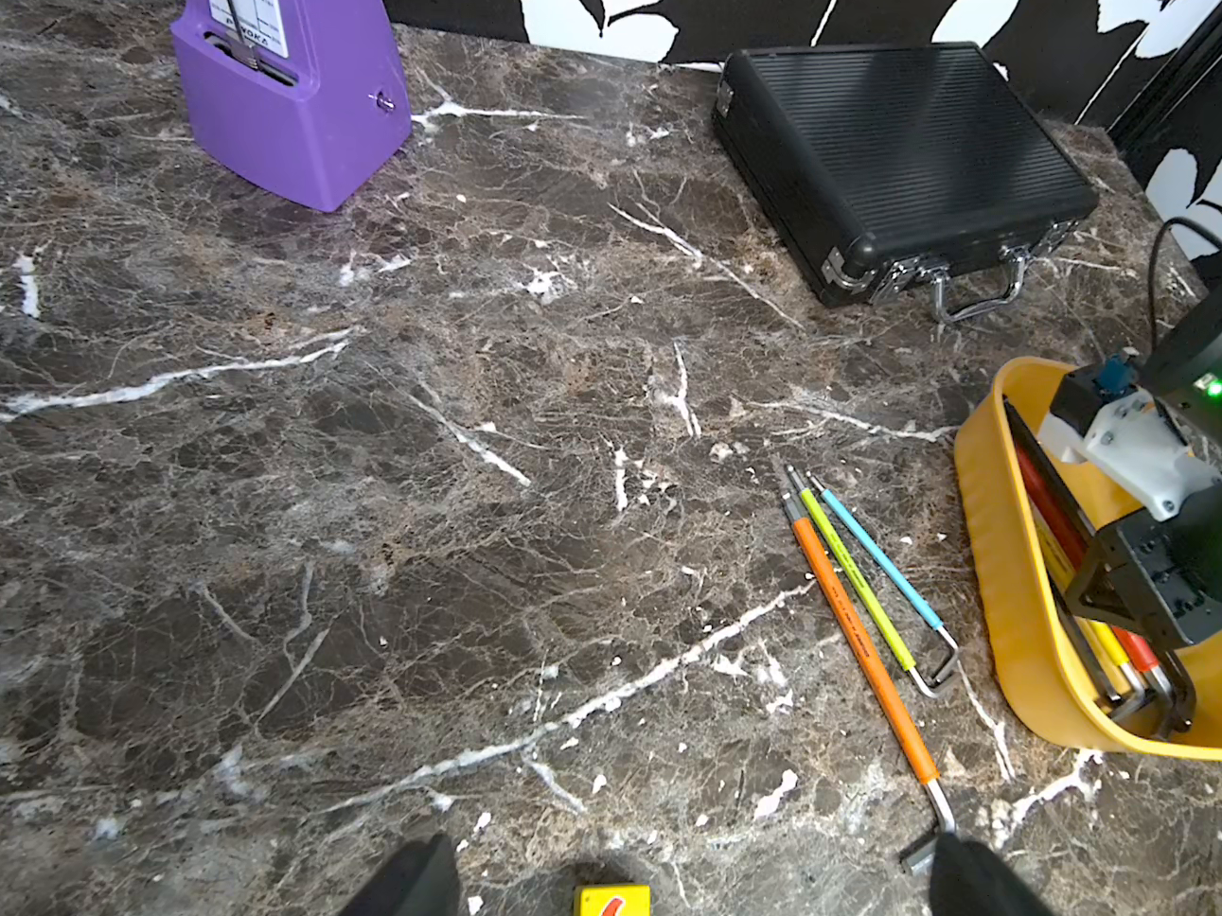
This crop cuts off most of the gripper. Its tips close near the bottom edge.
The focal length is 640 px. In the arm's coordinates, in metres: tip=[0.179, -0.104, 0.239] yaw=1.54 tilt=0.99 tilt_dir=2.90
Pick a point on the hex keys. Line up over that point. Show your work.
Hex keys: at (859, 582)
Going straight down, the gripper lands at: (559, 873)
Gap right in the image: about 0.166 m
Gap up in the image: about 0.147 m
Image right, in the arm's axes = (cos(yaw), sin(yaw)) = (cos(1.54), sin(1.54)) = (0.031, 1.000)
Image up, in the arm's axes = (-sin(yaw), cos(yaw)) = (-1.000, 0.031)
Move = gap right * image right + gap up * image up = 0.166 * (0.031, 1.000) + 0.147 * (-1.000, 0.031) = (-0.142, 0.171) m
Goal = tip + move = (0.179, -0.104) + (-0.142, 0.171) = (0.037, 0.067) m
Distance to move = sqrt((-0.142)^2 + 0.171^2) = 0.222 m
Lined up to begin with (within 0.02 m)? 0.222 >= 0.02, so no
